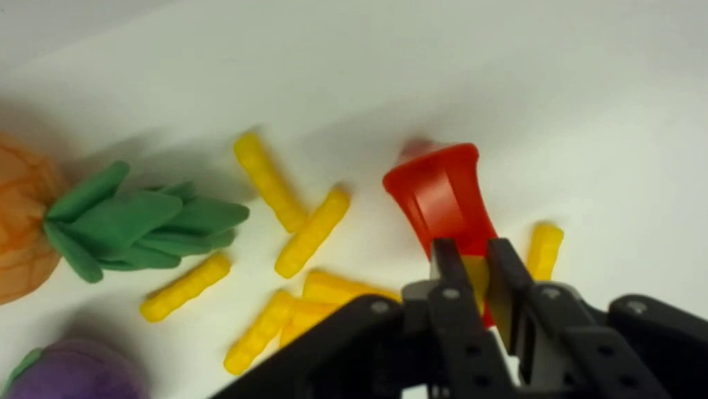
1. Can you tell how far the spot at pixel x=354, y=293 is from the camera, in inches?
~10.6in.
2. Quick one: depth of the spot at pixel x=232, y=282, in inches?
~10.9in.
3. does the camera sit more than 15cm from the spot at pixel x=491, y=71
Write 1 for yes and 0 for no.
1
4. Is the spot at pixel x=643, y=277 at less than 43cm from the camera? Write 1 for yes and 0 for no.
1
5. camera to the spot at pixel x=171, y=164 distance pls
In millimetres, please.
~263mm.
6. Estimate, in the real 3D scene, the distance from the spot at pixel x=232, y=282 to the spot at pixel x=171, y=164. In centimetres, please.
~7.0cm.
